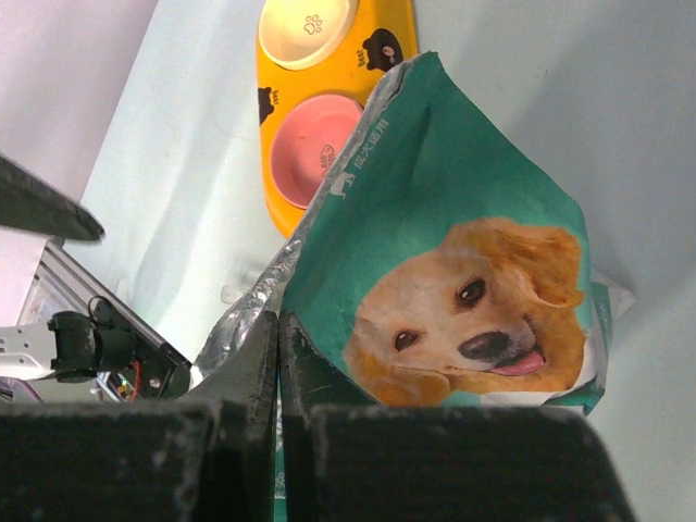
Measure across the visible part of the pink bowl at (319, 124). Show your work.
Physical size: about 12.2 cm
Opposite edges: (278, 191), (336, 95)
Size in pixels = sqrt((336 - 278)^2 + (191 - 95)^2) = 112 px
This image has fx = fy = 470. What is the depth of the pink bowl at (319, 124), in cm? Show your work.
Distance from the camera = focal length * physical size / size in pixels = 470 * 12.2 / 112 = 51.2 cm
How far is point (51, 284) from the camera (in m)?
0.854
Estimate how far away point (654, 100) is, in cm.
38.6
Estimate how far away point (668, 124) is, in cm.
37.9
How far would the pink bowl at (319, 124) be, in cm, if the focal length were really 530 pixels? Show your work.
Distance from the camera = focal length * physical size / size in pixels = 530 * 12.2 / 112 = 57.7 cm
